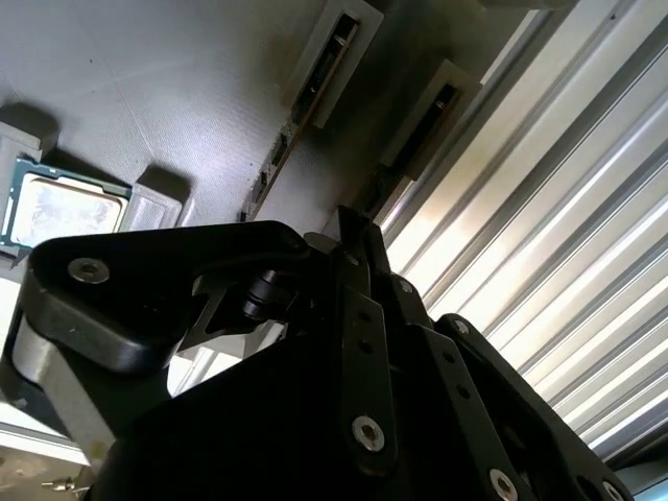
How much distance separates the camera from the point at (105, 312)?
~6.8 cm

i need the depth for the point at (553, 428)
~8.2 cm

please estimate depth for the point at (101, 459)
~6.1 cm

How far away does the point at (139, 362) sit from the point where this was shot?
~6.9 cm

Please tell me whether the point at (636, 331) or the point at (358, 336) is farther from the camera.
the point at (636, 331)

